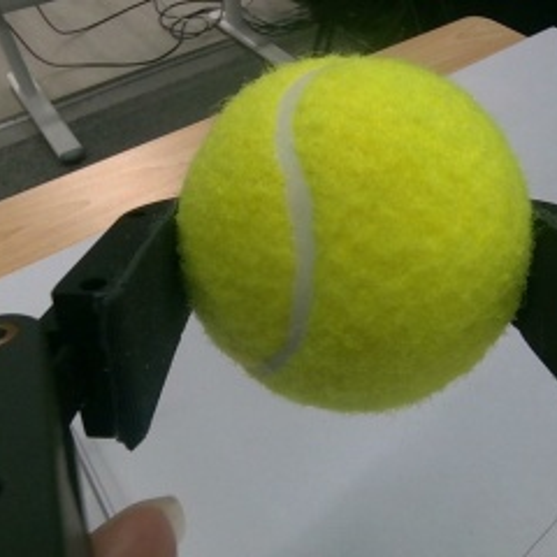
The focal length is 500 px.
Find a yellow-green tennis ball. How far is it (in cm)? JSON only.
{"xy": [353, 207], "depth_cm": 8.0}
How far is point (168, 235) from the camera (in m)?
0.097
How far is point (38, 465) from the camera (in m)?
0.053
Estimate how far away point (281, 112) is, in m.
0.084
